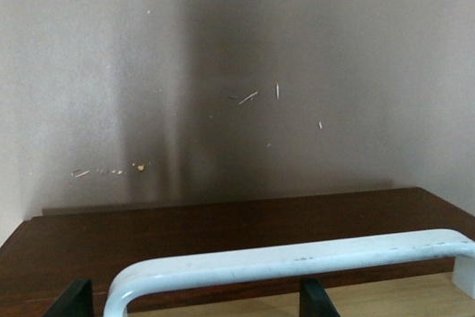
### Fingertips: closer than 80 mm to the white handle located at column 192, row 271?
Yes

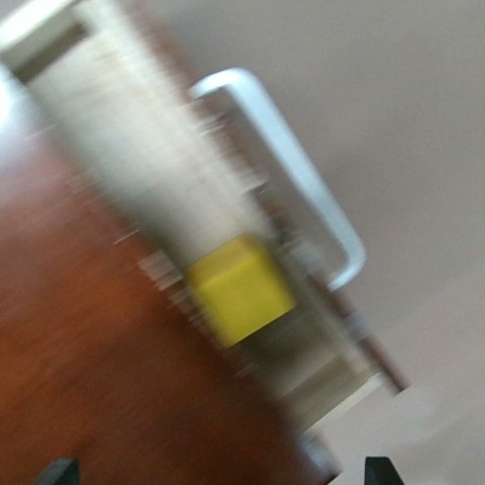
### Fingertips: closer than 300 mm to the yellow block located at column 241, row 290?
Yes

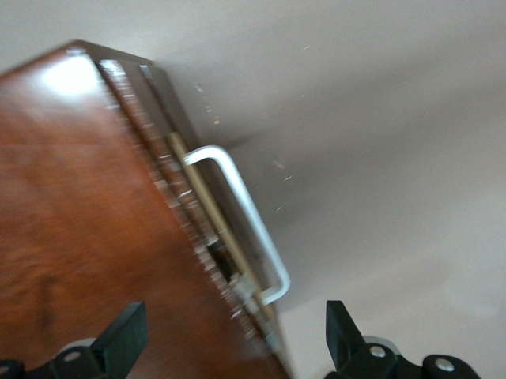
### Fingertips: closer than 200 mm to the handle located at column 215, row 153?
Yes

